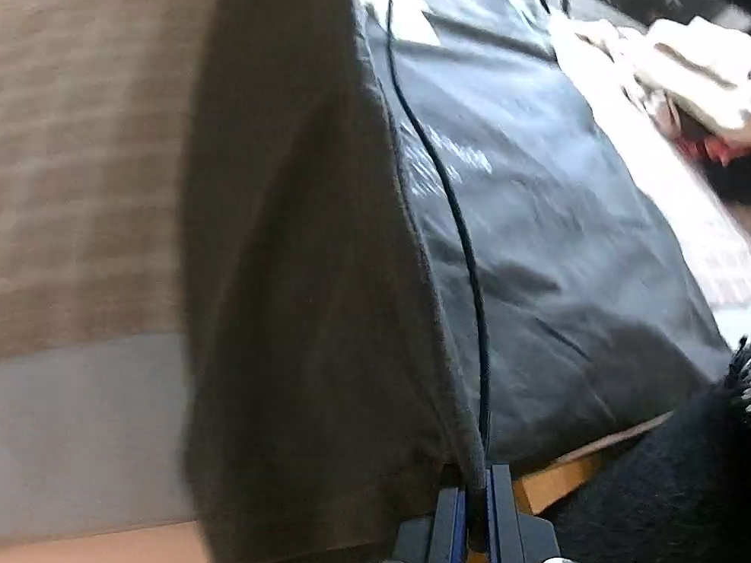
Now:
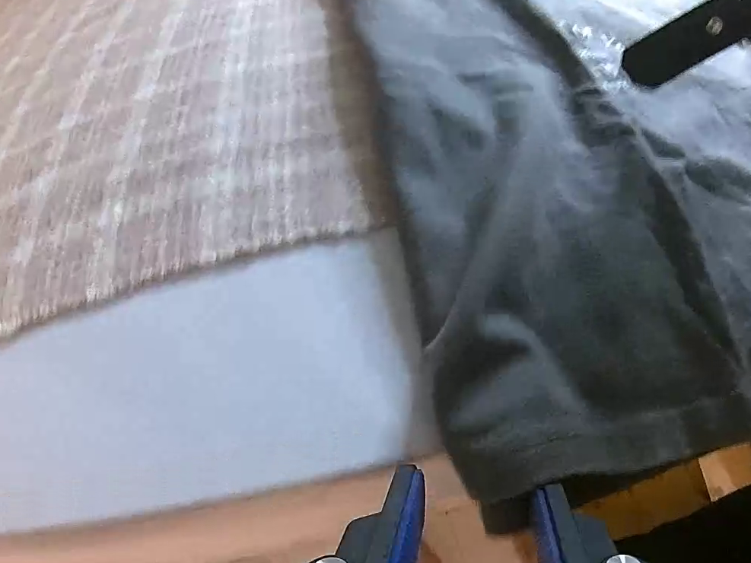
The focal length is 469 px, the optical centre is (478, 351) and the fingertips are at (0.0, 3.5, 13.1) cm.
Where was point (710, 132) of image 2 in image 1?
[513, 232]
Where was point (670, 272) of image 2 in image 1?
[409, 375]
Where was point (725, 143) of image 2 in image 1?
[526, 243]
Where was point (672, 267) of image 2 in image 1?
[412, 370]
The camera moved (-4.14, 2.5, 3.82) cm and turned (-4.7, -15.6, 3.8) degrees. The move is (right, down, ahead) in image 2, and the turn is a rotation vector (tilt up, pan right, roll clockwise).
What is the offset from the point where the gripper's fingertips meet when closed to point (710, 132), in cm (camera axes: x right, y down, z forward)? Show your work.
Same point in image 1: (513, 232)
Lens distortion: too large to triangulate
Depth by eye ≈ 22.0 cm
Right of the camera ≈ 13.1 cm
Down from the camera ≈ -12.4 cm
From the fingertips = (right, down, depth) − fingertips = (13.1, -12.4, 22.0) − (0.0, 3.5, 13.1) = (13.1, -15.9, 8.9) cm
Would closing now pinch that exact spot? no
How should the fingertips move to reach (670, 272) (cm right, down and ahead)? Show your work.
Same point in image 1: (409, 375)
Lens distortion: too large to triangulate
Depth by eye ≈ 16.6 cm
Right of the camera ≈ 7.3 cm
Down from the camera ≈ -3.0 cm
From the fingertips = (right, down, depth) − fingertips = (7.3, -3.0, 16.6) − (0.0, 3.5, 13.1) = (7.3, -6.5, 3.5) cm
Would closing now pinch that exact spot? no
